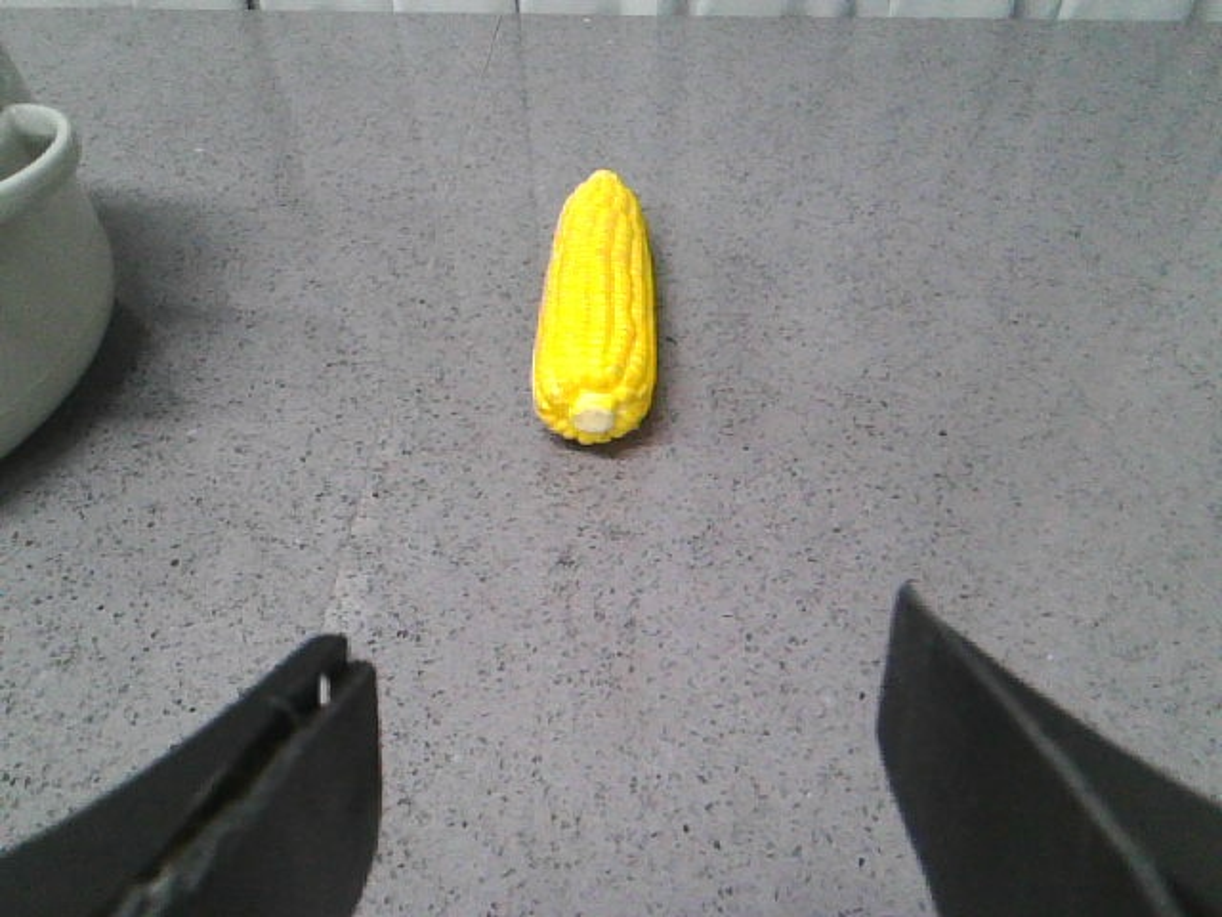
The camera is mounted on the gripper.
### open gripper how much for the yellow corn? Round it.
5 centimeters

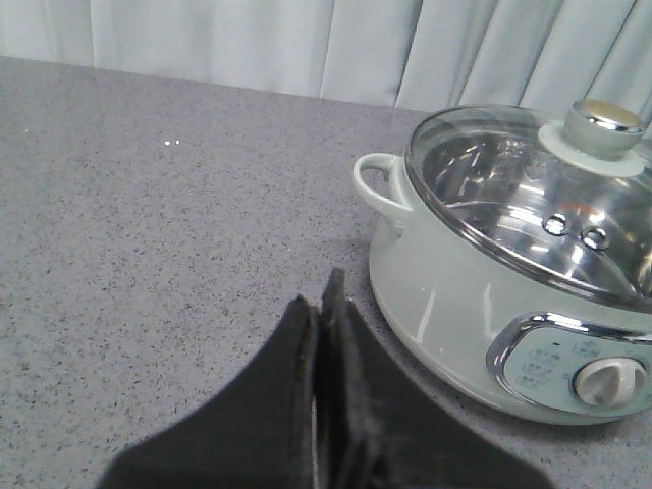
### open gripper how much for the lid knob? Round it.
4 centimeters

